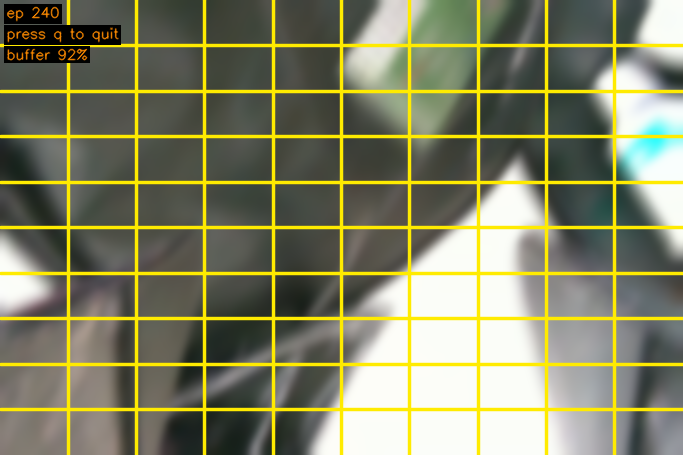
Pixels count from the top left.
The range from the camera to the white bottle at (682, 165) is 9.2 inches.
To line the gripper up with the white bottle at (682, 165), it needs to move 5.7 inches right.
